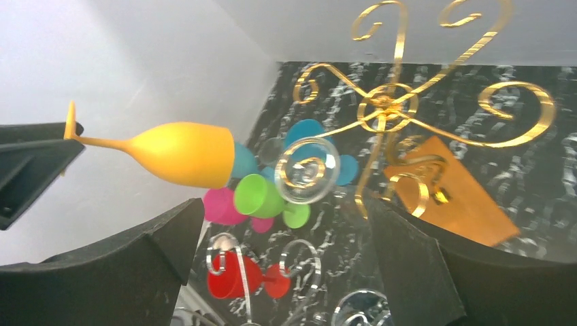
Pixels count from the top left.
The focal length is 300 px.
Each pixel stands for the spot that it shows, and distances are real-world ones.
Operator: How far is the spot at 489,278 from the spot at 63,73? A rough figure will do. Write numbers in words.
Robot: Seven hundred eighty-one millimetres
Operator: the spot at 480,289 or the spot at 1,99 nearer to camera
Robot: The spot at 480,289
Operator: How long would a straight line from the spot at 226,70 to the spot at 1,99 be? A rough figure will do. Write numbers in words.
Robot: Five hundred six millimetres
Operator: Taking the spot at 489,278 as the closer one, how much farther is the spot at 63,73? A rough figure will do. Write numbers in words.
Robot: Five hundred forty-eight millimetres
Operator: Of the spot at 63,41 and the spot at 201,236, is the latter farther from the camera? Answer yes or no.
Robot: Yes
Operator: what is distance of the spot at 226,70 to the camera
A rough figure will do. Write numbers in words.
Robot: Eight hundred seventy-four millimetres
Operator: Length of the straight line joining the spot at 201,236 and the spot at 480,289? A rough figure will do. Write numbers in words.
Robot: Eight hundred eighty-nine millimetres
